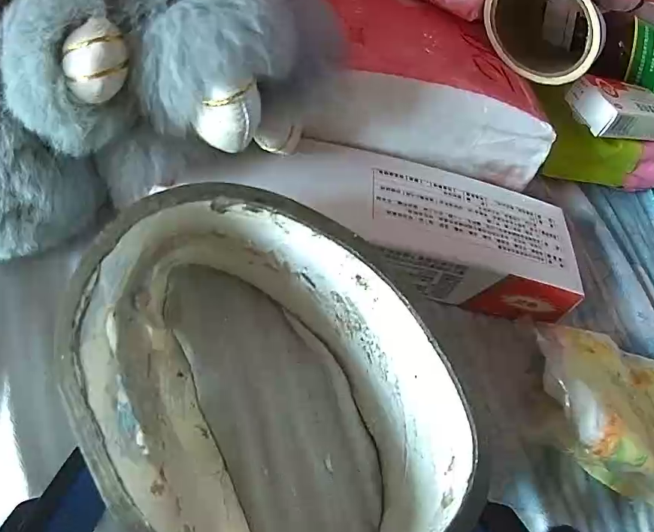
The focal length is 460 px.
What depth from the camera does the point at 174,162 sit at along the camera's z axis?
0.117 meters

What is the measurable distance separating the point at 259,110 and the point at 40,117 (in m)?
0.052

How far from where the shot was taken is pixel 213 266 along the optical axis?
124 mm

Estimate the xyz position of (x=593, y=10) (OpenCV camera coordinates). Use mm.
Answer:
(95, -91, 124)

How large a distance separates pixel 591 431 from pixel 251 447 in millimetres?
94

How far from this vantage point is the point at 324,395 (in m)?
0.122

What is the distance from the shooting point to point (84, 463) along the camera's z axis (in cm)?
8.2

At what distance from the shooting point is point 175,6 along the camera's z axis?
8.5 cm

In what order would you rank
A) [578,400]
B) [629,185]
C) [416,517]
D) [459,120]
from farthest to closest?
[629,185]
[459,120]
[578,400]
[416,517]

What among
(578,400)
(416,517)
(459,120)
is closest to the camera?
(416,517)

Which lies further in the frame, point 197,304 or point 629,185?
point 629,185

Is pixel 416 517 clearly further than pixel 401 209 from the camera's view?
No

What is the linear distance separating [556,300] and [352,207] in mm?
74

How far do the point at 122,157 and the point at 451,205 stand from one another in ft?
0.313

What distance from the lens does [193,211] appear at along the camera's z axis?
0.330ft

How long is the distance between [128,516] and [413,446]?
0.066m

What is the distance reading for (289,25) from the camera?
0.316 feet

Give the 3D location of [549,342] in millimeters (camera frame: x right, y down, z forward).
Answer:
(69, 21, 130)

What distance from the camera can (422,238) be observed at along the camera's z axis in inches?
5.12

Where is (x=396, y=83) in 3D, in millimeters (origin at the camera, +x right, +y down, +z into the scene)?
(22, -54, 129)

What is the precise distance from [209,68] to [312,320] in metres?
0.069

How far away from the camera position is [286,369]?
12.4 centimetres

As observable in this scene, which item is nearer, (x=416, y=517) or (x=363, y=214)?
(x=416, y=517)
